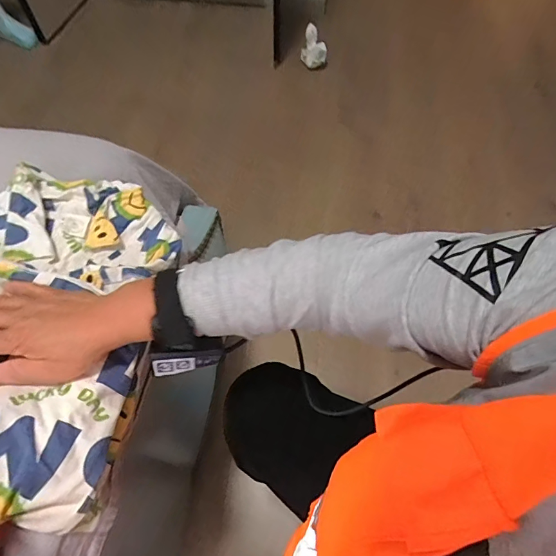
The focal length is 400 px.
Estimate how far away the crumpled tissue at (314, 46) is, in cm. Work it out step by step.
Edge pixels: (313, 24), (308, 68)
Real size ≈ 17.0 cm
Size in pixels = √((313 − 308)² + (68 − 24)²) = 44 px
Distance from the camera = focal length × real size / size in pixels = 400 × 17.0 / 44 = 154.5 cm
